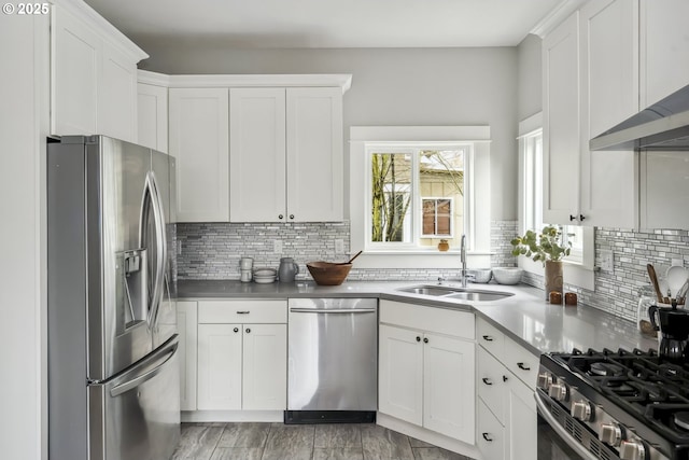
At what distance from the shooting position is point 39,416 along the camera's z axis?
1.95m

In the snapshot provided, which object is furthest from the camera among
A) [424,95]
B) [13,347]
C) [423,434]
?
[424,95]

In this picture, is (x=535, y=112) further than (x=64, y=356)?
Yes

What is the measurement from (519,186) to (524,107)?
589 mm

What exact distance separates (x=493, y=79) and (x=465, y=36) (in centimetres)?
43

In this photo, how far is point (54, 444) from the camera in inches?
78.8

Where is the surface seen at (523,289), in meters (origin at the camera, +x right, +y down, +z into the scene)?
(1.23, 0.41, 3.20)

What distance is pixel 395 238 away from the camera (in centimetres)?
374

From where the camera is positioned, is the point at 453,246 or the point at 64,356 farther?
the point at 453,246

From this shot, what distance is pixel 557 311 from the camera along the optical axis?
245 cm

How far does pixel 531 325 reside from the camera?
213cm

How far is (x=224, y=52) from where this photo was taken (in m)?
3.62

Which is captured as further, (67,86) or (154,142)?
(154,142)

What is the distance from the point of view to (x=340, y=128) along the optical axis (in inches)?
131

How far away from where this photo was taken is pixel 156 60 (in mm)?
3605

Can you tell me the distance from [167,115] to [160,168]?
3.08 feet

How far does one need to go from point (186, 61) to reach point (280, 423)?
2.77 meters

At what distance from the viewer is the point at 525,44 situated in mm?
3428

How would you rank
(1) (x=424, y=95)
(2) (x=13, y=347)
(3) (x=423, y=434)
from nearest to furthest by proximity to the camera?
(2) (x=13, y=347)
(3) (x=423, y=434)
(1) (x=424, y=95)

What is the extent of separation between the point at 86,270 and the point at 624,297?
2495mm

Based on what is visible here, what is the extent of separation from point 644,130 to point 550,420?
3.11 feet

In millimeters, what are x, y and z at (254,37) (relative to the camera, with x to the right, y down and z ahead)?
(-657, -1409, 3402)

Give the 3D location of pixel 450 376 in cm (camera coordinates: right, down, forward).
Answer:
(62, 86, 272)
